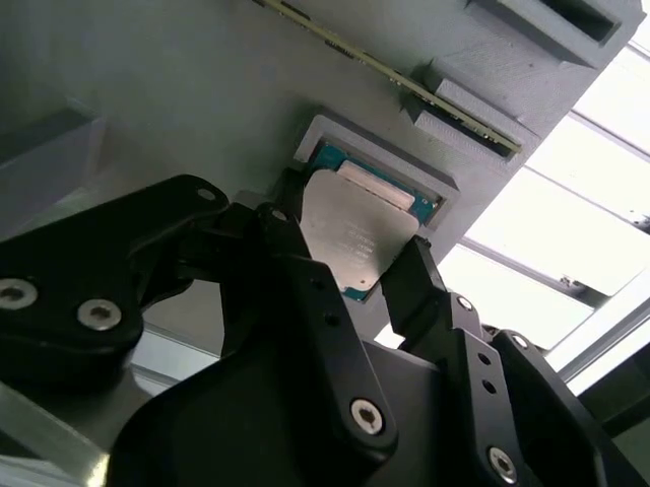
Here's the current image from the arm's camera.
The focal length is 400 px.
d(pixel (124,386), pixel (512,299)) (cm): 17.0
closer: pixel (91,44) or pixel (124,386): pixel (124,386)
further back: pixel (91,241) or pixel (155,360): pixel (155,360)
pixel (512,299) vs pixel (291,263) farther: pixel (512,299)
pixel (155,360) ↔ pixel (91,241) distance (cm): 17.0
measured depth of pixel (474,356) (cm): 9.4
